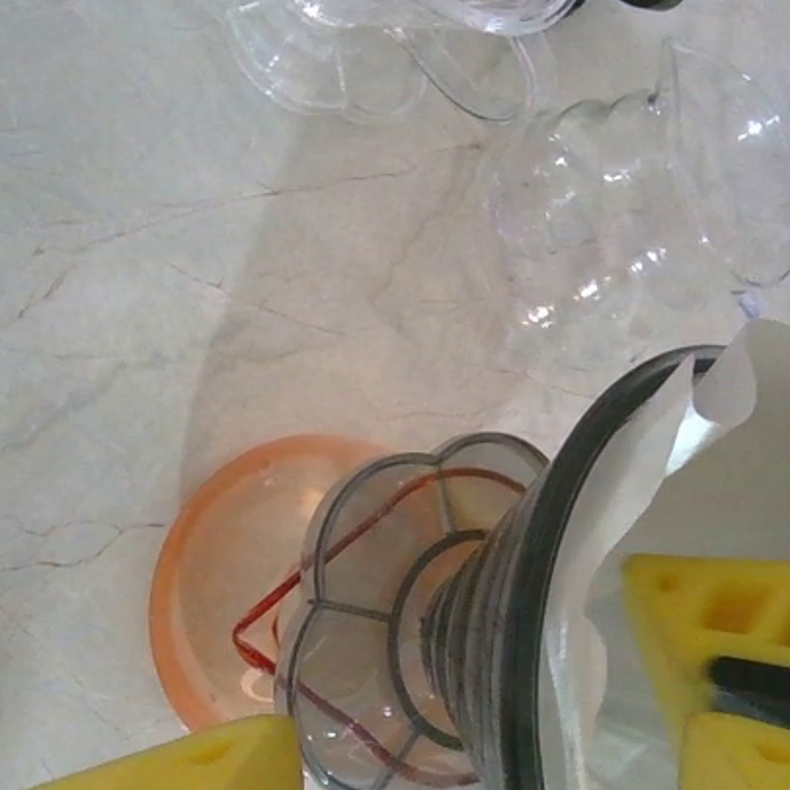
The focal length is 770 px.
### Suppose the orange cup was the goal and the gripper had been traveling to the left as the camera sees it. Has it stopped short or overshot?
stopped short

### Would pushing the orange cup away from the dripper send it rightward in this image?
no

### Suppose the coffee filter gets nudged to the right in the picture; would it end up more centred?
no

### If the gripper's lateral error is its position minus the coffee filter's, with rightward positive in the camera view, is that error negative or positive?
negative

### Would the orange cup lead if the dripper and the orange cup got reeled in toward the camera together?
no

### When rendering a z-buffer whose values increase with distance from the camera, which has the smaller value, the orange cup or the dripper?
the dripper

